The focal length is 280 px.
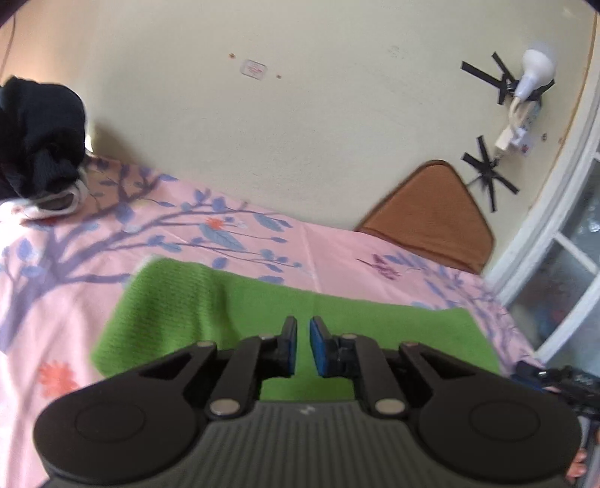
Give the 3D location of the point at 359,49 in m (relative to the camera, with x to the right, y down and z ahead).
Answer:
(0.078, -0.320, 0.334)

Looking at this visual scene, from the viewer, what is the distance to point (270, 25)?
0.964 feet

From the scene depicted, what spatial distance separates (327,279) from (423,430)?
317mm

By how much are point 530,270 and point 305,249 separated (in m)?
0.65

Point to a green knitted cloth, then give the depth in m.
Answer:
(210, 312), 0.179 m

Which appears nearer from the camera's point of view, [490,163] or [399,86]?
[399,86]

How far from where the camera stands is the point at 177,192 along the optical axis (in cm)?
38.2

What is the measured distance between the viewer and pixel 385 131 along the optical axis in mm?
419

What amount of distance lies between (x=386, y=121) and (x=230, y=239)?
312mm

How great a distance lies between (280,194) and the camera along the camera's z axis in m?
0.46

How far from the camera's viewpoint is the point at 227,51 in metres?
0.31

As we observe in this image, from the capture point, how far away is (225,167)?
1.355ft

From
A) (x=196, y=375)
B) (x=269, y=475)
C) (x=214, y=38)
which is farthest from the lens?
(x=214, y=38)

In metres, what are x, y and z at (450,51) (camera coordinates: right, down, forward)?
(0.251, -0.365, 0.341)

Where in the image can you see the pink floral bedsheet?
(56, 263)

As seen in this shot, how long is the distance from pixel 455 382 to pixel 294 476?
0.05 metres

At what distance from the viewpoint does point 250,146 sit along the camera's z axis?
402mm

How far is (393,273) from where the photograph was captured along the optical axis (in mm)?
445

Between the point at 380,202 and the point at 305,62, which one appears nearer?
the point at 305,62

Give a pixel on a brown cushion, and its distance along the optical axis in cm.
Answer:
[435,214], 51.6 cm
